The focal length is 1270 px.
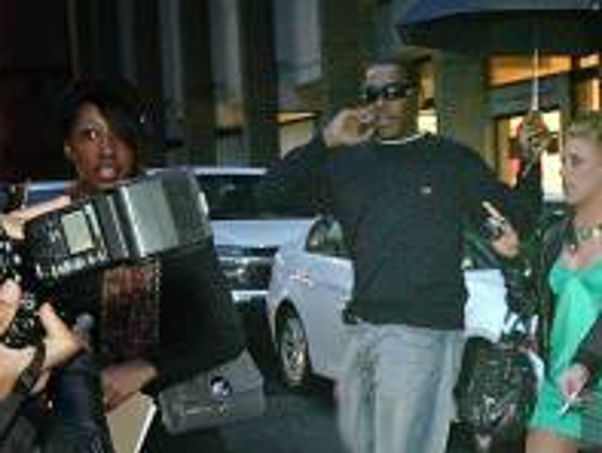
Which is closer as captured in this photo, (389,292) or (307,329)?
(389,292)

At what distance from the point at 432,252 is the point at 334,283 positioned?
15.9ft

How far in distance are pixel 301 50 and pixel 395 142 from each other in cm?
2252

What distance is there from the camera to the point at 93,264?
6.97 feet

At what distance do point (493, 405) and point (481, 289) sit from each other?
35.3 inches

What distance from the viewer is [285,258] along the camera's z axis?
11.1 metres

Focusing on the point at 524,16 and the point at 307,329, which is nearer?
the point at 524,16

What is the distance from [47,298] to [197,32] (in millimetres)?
30532

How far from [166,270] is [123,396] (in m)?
0.40

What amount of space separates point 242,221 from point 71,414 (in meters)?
10.9

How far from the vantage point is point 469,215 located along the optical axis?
17.2 feet

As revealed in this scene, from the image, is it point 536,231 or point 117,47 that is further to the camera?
point 117,47

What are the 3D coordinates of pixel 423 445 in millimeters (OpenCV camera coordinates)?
(501, 896, 5142)

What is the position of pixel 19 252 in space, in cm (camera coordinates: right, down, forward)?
(-45, 4, 212)

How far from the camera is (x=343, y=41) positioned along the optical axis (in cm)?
2429

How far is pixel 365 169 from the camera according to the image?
17.0 feet

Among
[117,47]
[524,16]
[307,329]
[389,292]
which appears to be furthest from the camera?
[117,47]

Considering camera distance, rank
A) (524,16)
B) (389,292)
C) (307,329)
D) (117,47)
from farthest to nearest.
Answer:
(117,47)
(307,329)
(524,16)
(389,292)

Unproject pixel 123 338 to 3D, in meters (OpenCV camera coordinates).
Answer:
(-0.47, 0.30, 3.43)

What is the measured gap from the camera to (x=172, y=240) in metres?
2.17

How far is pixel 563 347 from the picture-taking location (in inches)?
185

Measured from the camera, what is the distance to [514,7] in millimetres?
6176

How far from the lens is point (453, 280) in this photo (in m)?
5.14
